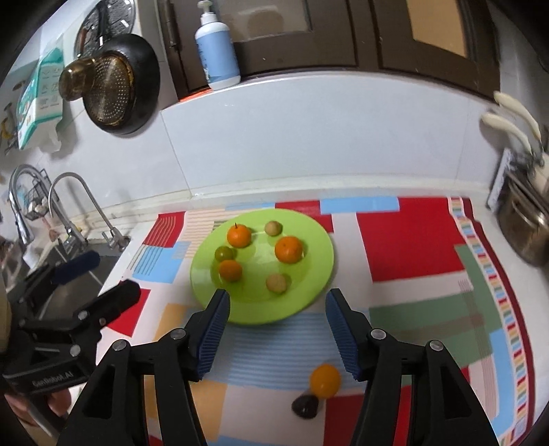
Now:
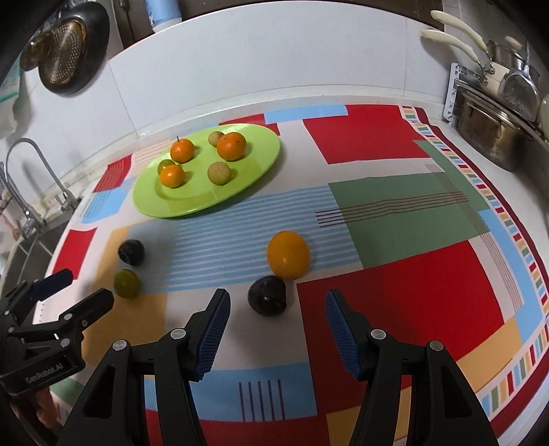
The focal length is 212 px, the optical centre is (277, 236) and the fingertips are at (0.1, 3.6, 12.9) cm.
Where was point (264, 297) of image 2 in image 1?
[302, 409]
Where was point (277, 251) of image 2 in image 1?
[318, 379]
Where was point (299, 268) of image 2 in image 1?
[331, 393]
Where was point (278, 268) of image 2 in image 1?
[316, 391]
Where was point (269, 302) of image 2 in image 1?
[305, 412]
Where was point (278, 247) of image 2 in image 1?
[319, 377]
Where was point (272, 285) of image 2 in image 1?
[310, 403]
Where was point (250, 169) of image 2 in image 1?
[303, 282]
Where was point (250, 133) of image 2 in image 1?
[306, 230]
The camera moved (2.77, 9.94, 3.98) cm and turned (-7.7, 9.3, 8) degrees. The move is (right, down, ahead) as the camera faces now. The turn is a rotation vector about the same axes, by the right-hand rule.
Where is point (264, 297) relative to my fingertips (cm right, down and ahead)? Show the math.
In image 1: (302, 409)
Lens distortion: too large to triangulate
Depth by eye: about 13.1 cm
Right of the camera: about -0.9 cm
Down from the camera: about 3.9 cm
Offset = (right, down, depth) - fingertips = (-0.9, 3.9, 13.1) - (0.1, 3.6, 12.9) = (-1.0, 0.3, 0.2) cm
Would closing now pinch that exact spot? yes
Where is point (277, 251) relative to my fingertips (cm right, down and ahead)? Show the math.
In image 1: (318, 379)
Lens distortion: too large to triangulate
Depth by eye: about 14.6 cm
Right of the camera = (x - centre x) * depth / focal length = (277 - 277) * 14.6 / 212 = 0.0 cm
Down from the camera = (y - centre y) * depth / focal length = (251 - 236) * 14.6 / 212 = 1.0 cm
Offset = (right, down, depth) - fingertips = (0.0, 1.0, 14.6) - (0.1, 3.6, 12.9) = (-0.1, -2.6, 1.7) cm
Would closing now pinch that exact spot? no
